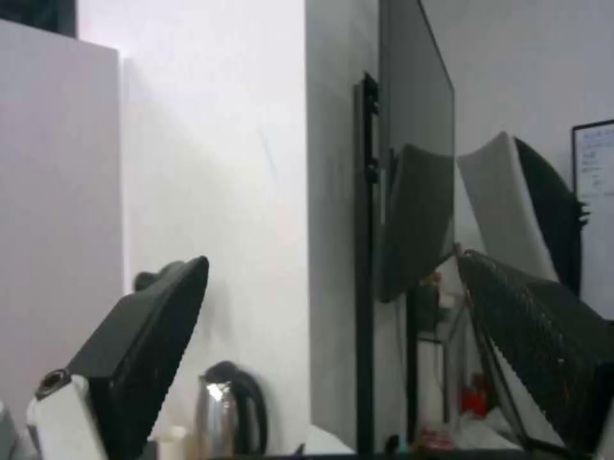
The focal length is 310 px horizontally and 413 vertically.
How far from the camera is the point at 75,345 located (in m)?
1.131

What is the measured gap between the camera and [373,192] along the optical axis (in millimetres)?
872

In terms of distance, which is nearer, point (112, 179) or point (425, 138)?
point (425, 138)

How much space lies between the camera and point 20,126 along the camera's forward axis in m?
1.016

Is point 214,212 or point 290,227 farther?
point 214,212

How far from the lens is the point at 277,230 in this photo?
82.5 centimetres

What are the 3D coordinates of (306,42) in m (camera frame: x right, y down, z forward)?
(-0.009, -0.358, 0.777)

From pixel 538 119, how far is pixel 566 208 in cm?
137.1

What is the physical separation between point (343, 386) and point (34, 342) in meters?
1.058

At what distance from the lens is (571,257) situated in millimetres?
1410

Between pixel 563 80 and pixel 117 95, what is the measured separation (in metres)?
2.973

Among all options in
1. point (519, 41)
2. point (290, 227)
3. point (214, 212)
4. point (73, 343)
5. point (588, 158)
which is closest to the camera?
point (290, 227)

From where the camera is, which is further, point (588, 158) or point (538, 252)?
point (588, 158)

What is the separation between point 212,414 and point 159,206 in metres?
0.595

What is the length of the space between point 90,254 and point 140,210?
224mm

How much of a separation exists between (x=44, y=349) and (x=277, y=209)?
0.947 m

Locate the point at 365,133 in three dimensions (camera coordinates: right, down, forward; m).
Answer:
(0.146, -0.191, 0.807)

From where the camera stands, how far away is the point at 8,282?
1.011m

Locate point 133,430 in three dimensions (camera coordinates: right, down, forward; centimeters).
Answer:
(-4.4, 3.7, 7.6)

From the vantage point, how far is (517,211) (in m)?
1.313

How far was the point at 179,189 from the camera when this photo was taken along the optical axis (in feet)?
3.395

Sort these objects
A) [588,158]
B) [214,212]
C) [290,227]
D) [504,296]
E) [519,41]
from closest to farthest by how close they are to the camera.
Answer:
[504,296] < [290,227] < [214,212] < [588,158] < [519,41]

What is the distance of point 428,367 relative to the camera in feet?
5.403
